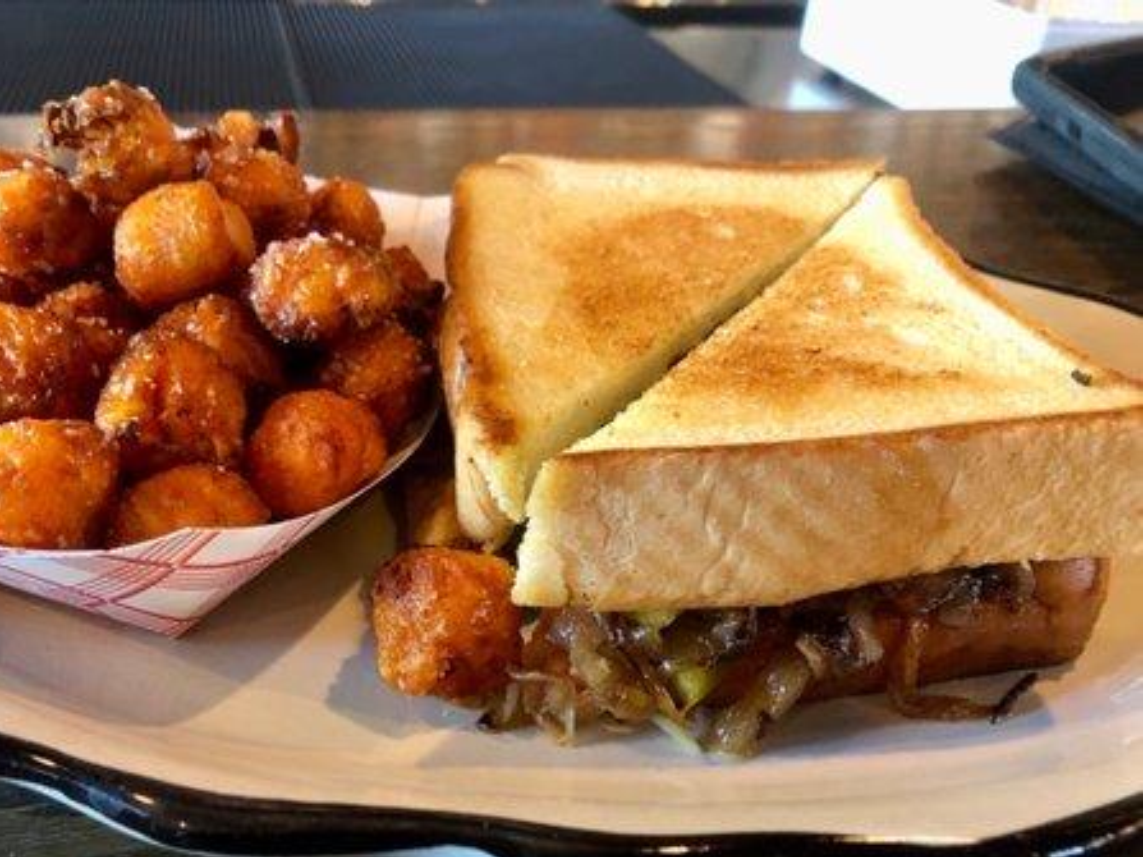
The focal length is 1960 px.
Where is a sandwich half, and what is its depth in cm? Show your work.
Pixel: (834, 500)
Edge pixels: (528, 638), (1136, 382)
Size in the image = √((1136 − 528)² + (638 − 382)²) = 660 px
Actual size ≈ 12.1 cm
Distance = focal length × actual size ÷ size in the image = 1960 × 12.1 ÷ 660 = 35.9 cm
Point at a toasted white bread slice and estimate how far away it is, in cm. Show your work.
Pixel: (599, 295)
Edge pixels: (451, 413), (870, 162)
Size in the image = √((870 − 451)² + (413 − 162)²) = 488 px
Actual size ≈ 11.1 cm
Distance = focal length × actual size ÷ size in the image = 1960 × 11.1 ÷ 488 = 44.6 cm
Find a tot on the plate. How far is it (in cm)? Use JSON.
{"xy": [37, 487], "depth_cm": 35.4}
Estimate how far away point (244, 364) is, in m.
0.396
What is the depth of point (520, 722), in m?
0.354
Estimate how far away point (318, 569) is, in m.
0.398
